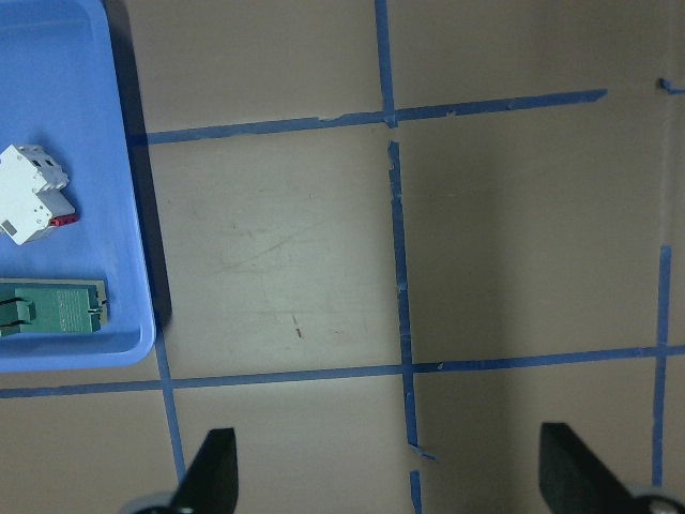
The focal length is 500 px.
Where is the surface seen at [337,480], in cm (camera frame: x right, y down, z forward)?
(-1.0, 23.1, 51.0)

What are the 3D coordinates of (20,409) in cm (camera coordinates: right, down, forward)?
(-33.5, 15.8, 50.6)

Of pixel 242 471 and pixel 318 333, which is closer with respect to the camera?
pixel 318 333

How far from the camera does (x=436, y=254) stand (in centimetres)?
45.7

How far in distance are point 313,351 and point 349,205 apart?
147 mm

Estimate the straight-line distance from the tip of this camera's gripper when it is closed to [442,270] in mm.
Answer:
312

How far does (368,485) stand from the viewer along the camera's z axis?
0.510 metres

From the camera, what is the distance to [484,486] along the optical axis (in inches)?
19.88

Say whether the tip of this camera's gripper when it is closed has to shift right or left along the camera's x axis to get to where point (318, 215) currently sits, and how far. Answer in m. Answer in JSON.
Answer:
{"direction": "left", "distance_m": 0.038}

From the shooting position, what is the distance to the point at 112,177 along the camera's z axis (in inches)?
17.67

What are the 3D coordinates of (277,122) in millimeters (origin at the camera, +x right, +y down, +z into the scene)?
(-61, -118, 437)

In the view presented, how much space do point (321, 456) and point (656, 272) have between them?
0.367 metres

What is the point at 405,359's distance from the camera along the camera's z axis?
0.480 meters

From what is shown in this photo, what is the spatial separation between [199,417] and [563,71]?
0.469 metres

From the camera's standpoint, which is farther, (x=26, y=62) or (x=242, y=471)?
(x=242, y=471)

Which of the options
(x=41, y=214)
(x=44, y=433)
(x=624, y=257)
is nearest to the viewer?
(x=41, y=214)

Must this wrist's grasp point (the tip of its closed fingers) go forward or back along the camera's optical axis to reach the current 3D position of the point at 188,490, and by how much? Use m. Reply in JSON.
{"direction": "back", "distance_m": 0.048}

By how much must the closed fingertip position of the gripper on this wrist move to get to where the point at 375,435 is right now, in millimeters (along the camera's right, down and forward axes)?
(16, 122, 337)

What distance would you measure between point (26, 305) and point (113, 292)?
73mm

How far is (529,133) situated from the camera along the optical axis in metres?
0.432

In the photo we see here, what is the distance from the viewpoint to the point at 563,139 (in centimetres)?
43.2

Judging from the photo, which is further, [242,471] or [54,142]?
[242,471]

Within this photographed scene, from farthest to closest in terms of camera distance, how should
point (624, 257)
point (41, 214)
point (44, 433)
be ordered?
point (44, 433)
point (624, 257)
point (41, 214)

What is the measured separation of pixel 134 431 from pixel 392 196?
354 millimetres

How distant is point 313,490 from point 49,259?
1.138 ft

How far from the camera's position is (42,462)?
1.701 ft

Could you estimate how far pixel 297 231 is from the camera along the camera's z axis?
0.457m
